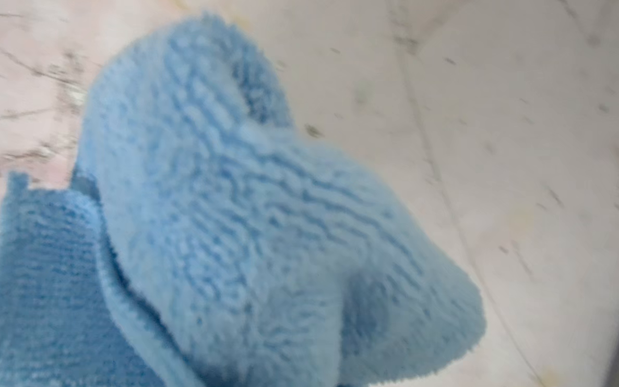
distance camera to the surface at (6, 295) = 61 mm
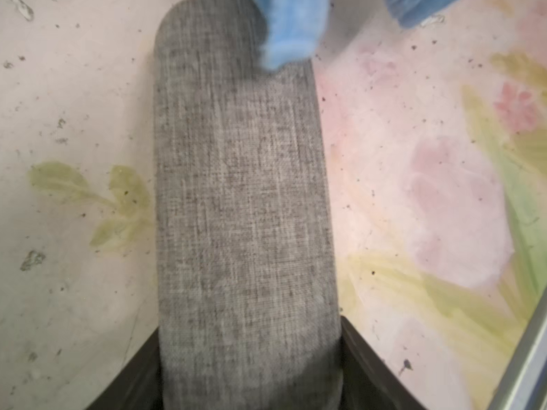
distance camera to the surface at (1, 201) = 90 mm
